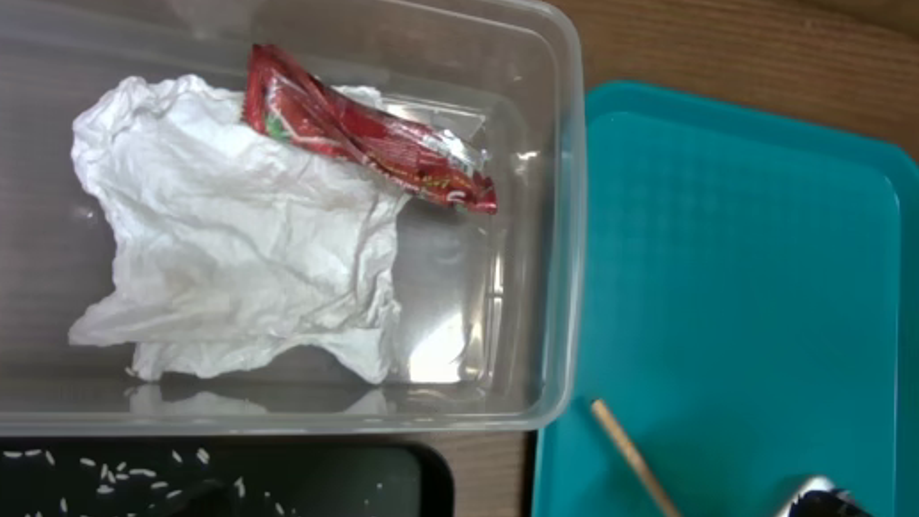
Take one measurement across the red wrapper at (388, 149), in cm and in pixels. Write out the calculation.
Actual size ~ 13.2 cm
Edge pixels: (247, 79), (495, 202)
Size in pixels = sqrt((495 - 247)**2 + (202 - 79)**2) = 277 px
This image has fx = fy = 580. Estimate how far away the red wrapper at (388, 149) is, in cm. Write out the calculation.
Distance = focal length * actual size / size in pixels = 580 * 13.2 / 277 = 27.6 cm
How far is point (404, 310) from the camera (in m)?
0.33
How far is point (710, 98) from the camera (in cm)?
38.3
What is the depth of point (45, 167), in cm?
27.8
